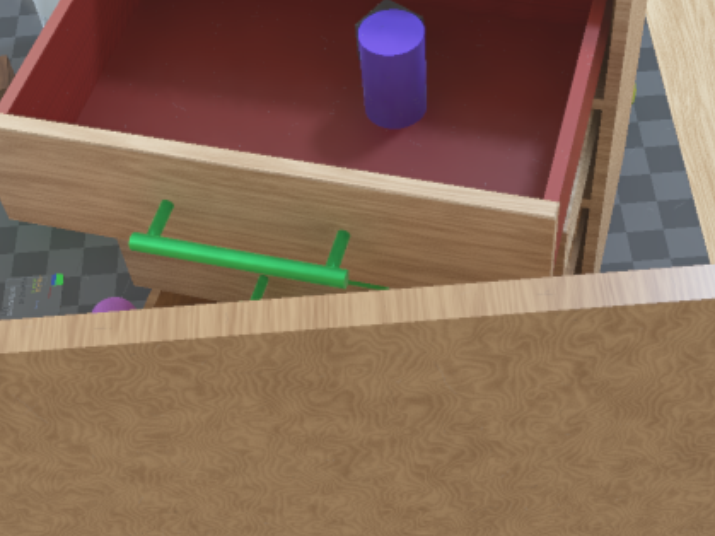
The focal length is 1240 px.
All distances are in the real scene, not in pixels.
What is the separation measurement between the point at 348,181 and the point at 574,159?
14.8cm

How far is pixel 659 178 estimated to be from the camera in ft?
3.818

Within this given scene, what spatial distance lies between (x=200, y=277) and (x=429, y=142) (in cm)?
25.0

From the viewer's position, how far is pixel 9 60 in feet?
4.350

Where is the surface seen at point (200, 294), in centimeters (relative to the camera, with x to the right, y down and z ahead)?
(-12.4, 2.1, 97.6)

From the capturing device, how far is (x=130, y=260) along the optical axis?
3.162 feet

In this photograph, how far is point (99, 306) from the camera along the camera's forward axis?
3.509ft

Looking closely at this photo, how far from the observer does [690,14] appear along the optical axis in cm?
230.1

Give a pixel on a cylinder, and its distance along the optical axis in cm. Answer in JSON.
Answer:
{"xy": [393, 69], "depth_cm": 75.9}

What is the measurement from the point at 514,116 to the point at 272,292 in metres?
0.249

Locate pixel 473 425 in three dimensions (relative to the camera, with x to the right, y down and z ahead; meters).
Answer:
(0.064, 0.087, 0.682)

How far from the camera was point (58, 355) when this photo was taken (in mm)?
609

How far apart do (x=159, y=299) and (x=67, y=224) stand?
0.264 m

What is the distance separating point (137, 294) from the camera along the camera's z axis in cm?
112.5

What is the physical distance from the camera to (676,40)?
226.3cm
